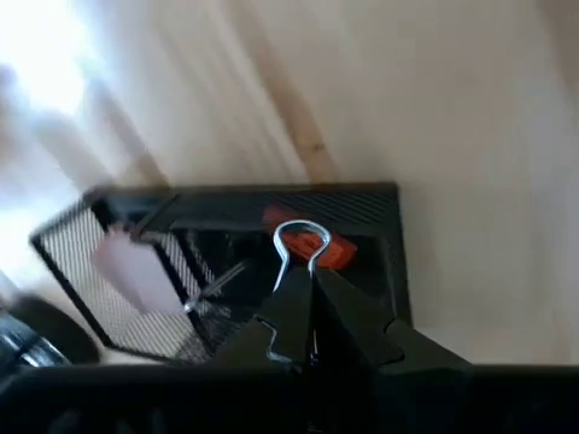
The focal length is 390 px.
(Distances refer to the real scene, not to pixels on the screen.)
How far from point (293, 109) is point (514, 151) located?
0.288 ft

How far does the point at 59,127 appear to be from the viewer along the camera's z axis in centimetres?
23.9

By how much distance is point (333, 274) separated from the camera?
99 millimetres

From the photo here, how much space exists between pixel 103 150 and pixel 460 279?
0.694 ft

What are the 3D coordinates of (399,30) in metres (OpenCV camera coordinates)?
(0.038, -0.065, 0.137)

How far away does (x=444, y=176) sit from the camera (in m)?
0.160

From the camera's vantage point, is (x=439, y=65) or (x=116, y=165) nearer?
(x=439, y=65)

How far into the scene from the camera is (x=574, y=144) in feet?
0.444

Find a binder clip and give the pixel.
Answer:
(300,241)

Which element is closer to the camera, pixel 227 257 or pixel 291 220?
pixel 291 220

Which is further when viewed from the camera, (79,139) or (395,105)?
(79,139)

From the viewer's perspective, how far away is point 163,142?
0.693 feet

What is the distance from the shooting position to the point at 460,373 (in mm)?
36

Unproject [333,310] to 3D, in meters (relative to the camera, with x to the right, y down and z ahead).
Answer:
(0.009, 0.019, 0.079)

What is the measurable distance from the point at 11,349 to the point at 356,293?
1.609ft

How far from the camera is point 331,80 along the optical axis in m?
0.156

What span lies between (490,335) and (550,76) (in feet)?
0.418

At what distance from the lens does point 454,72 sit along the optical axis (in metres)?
0.138
